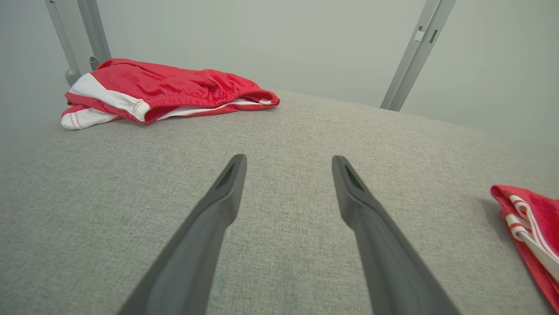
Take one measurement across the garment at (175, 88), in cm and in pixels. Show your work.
Real size ≈ 26.8 cm
Endpoints: (65, 96), (254, 83)
Apparent size = √((254 − 65)² + (96 − 83)²) = 189 px
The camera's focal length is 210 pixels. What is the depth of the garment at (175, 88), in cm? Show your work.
Distance from the camera = focal length × real size / apparent size = 210 × 26.8 / 189 = 29.8 cm
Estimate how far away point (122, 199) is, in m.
0.185
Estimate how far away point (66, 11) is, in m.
0.587
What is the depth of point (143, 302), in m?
0.049
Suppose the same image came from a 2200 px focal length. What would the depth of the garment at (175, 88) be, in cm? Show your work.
Distance from the camera = focal length × real size / apparent size = 2200 × 26.8 / 189 = 312.0 cm
